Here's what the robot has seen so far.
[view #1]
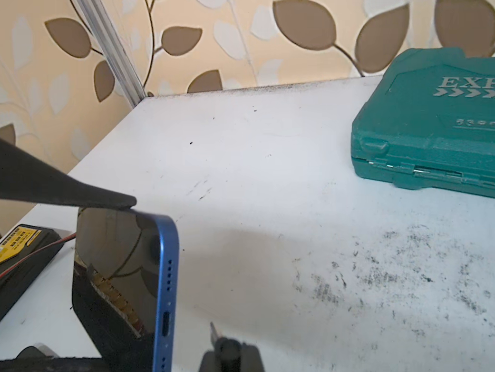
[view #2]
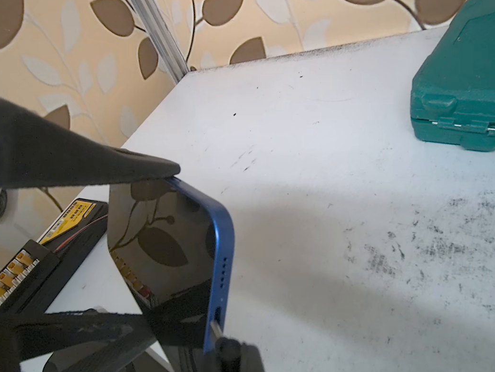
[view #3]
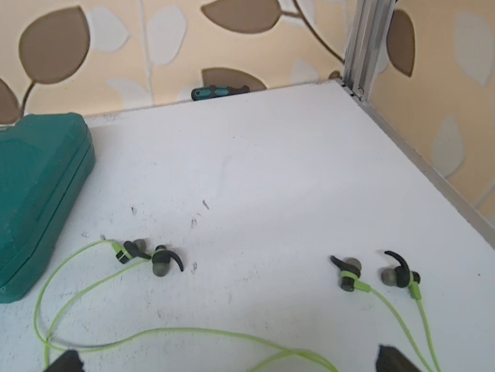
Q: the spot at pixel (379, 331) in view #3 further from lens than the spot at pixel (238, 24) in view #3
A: no
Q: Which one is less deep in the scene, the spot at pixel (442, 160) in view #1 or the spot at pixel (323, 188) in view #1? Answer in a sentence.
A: Of the spot at pixel (442, 160) in view #1 and the spot at pixel (323, 188) in view #1, the camera is closer to the spot at pixel (442, 160) in view #1.
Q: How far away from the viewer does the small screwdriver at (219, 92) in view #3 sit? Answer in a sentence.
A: The image puts the small screwdriver at (219, 92) in view #3 at a depth of 48.7cm.
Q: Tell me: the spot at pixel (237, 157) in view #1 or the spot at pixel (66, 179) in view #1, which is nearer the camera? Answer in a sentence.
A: Of the spot at pixel (237, 157) in view #1 and the spot at pixel (66, 179) in view #1, the lower depth value goes to the spot at pixel (66, 179) in view #1.
